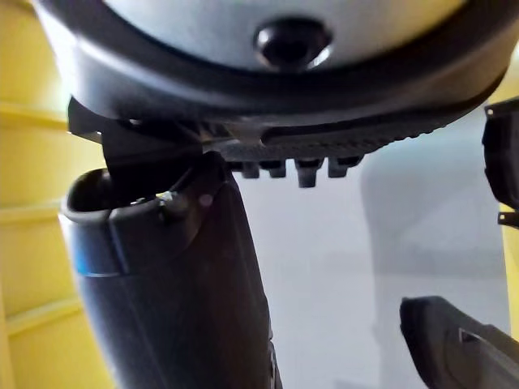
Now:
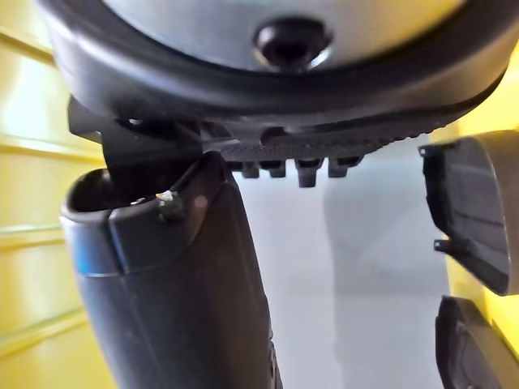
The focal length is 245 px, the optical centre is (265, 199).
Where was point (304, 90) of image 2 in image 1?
on the gripper
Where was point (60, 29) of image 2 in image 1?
on the gripper
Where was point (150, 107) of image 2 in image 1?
on the gripper
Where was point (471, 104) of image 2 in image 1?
on the gripper
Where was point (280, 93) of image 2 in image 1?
on the gripper
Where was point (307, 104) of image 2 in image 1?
on the gripper
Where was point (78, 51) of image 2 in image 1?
on the gripper
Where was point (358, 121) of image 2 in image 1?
on the gripper
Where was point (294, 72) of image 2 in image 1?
on the gripper
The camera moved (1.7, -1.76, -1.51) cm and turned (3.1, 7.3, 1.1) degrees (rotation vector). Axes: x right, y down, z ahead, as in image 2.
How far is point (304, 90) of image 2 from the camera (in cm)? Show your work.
Same point in image 1: it moves with the camera, so can't triangulate
Depth ≈ 6.2 cm
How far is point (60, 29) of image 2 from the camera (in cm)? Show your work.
Same point in image 1: it moves with the camera, so can't triangulate
Depth ≈ 4.9 cm
